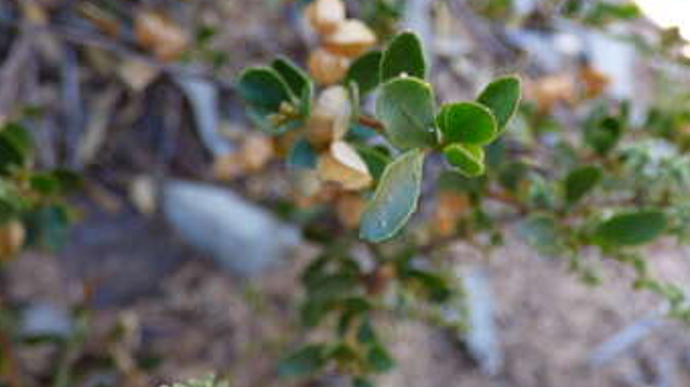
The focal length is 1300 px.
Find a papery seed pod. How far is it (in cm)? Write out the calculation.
Pixel: (329, 116)
Edges: (317, 144), (341, 86)
Apparent size = sqrt((341 - 317)**2 + (144 - 86)**2) = 63 px
Physical size ~ 1.0 cm
Depth = focal length * physical size / apparent size = 1300 * 1.0 / 63 = 20.6 cm
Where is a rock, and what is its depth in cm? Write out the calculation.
Pixel: (226, 227)
Edges: (163, 195), (283, 254)
Apparent size = sqrt((283 - 163)**2 + (254 - 195)**2) = 134 px
Physical size ~ 3.5 cm
Depth = focal length * physical size / apparent size = 1300 * 3.5 / 134 = 34.0 cm
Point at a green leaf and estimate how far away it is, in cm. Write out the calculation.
Pixel: (394, 197)
Edges: (372, 240), (419, 150)
Apparent size = sqrt((419 - 372)**2 + (240 - 150)**2) = 102 px
Physical size ~ 1.5 cm
Depth = focal length * physical size / apparent size = 1300 * 1.5 / 102 = 19.1 cm
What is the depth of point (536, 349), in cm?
37.2
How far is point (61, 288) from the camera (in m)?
0.326
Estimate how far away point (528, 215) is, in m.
0.235
